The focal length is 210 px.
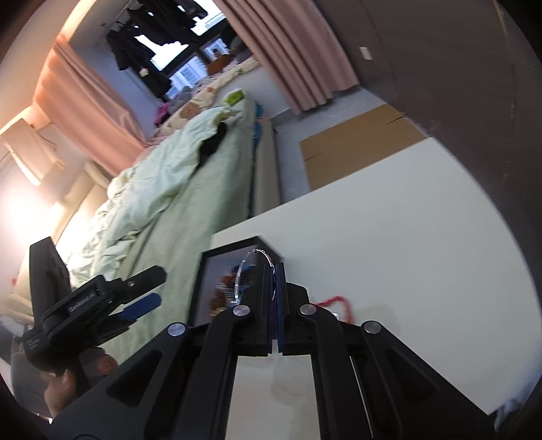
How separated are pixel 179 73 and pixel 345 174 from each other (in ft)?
8.016

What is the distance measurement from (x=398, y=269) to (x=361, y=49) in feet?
4.405

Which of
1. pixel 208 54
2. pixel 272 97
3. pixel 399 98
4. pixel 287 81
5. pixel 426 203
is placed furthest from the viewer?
pixel 208 54

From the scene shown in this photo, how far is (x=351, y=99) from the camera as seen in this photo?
133.2 centimetres

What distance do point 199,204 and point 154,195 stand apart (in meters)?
0.278

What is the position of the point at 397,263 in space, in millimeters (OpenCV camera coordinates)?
(134, 50, 190)

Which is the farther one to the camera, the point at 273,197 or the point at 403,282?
the point at 273,197

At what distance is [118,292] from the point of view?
0.402 feet

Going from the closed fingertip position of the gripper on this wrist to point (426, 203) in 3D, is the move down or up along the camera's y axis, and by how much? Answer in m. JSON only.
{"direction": "up", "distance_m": 0.053}

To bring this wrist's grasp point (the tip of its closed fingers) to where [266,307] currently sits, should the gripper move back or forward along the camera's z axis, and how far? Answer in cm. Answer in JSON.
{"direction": "back", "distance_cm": 4.8}

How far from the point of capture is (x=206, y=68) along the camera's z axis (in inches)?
70.68

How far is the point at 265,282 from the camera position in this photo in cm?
9.8

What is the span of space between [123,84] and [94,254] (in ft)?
6.892

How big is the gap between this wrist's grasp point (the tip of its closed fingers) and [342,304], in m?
0.117

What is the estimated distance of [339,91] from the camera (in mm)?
1463

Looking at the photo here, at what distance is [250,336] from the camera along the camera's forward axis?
68 mm

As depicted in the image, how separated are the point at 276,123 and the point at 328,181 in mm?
957

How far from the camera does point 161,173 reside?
0.736m

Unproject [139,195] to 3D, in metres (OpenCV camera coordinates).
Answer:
(-0.535, -0.087, 0.717)

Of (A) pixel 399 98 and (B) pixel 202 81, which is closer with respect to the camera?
(A) pixel 399 98

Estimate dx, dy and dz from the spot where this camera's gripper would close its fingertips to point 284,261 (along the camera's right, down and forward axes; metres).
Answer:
(0.015, 0.024, 0.151)

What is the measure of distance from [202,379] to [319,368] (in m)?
0.035

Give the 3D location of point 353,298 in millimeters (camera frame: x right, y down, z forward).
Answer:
(87, 86, 197)

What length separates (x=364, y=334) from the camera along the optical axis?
6.2 centimetres

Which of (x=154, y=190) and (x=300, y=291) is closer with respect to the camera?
(x=300, y=291)

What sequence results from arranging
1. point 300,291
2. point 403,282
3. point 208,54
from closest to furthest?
point 300,291, point 403,282, point 208,54

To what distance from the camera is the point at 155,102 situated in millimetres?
2116
